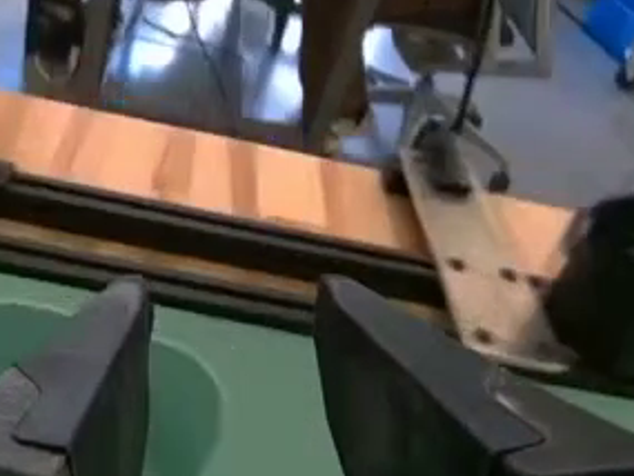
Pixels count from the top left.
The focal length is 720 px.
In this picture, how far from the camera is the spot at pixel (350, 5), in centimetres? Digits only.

178.6

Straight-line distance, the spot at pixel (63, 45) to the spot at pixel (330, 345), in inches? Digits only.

90.1

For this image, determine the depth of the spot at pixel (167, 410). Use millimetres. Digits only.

257

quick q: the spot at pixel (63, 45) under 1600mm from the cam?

No

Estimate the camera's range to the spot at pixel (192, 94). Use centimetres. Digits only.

205.1

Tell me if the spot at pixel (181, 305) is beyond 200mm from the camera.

Yes

